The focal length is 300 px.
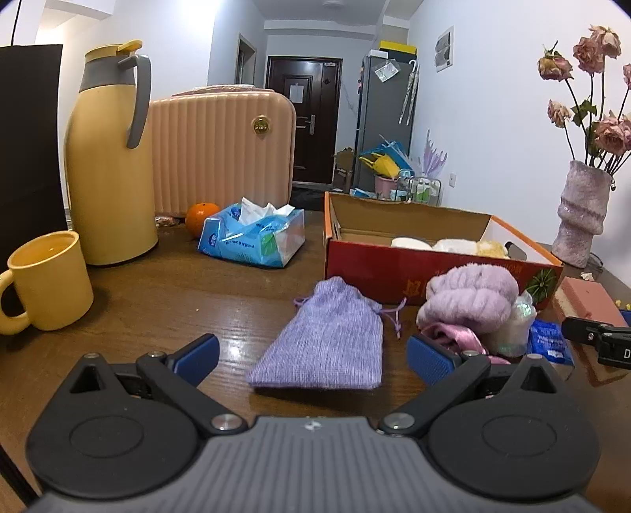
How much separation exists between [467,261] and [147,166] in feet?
1.404

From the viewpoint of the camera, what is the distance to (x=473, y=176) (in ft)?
4.841

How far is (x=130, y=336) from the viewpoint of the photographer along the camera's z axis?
0.233 metres

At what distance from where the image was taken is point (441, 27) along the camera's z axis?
1.669 metres

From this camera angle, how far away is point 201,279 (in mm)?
339

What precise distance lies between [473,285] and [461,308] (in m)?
0.024

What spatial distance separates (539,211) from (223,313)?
3.841 ft

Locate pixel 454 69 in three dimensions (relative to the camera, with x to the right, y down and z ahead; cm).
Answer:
(99.1, -137.1, 157.1)

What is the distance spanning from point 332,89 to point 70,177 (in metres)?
4.626

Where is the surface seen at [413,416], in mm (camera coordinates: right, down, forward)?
(24, 37, 62)

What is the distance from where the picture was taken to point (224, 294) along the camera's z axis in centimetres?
31.4

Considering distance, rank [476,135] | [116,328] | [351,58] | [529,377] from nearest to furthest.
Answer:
[529,377] < [116,328] < [476,135] < [351,58]

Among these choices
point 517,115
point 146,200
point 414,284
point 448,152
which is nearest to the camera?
point 414,284

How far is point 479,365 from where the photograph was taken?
0.273 ft

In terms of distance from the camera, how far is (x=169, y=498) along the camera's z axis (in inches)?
1.31

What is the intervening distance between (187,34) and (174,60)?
0.930 ft

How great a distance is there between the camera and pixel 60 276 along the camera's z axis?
20.9 cm

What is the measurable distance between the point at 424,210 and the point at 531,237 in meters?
0.807

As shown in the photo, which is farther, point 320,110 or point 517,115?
point 320,110

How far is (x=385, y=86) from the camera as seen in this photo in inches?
99.50

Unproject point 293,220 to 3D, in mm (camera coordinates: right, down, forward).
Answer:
(-28, -59, 402)

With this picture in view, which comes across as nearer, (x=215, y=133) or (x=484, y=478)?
(x=484, y=478)

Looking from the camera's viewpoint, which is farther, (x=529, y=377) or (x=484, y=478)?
(x=529, y=377)
